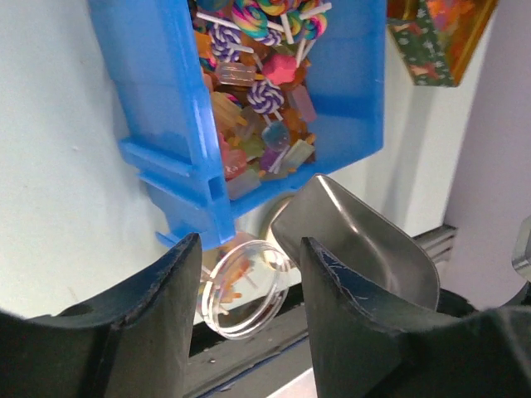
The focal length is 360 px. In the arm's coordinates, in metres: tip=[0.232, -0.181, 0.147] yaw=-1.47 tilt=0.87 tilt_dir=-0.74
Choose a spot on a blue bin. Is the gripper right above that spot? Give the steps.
Blue bin: pixel (141, 26)
Going straight down, the gripper lands at: (180, 206)
Offset right in the image: about -0.008 m
Offset up in the image: about 0.086 m
Image right, in the arm's axes = (cos(yaw), sin(yaw)) = (cos(-1.47), sin(-1.47)) = (0.101, -0.995)
Image up, in the arm's axes = (-sin(yaw), cos(yaw)) = (0.995, 0.101)
Move = offset right * image right + offset up * image up = -0.008 * (0.101, -0.995) + 0.086 * (0.995, 0.101) = (0.085, 0.017) m
New position = tip + move = (0.232, -0.181) + (0.085, 0.017) = (0.317, -0.164) m
Length of the move = sqrt(0.085^2 + 0.017^2) = 0.087 m
Lined up (within 0.02 m)? 0.087 >= 0.02, so no
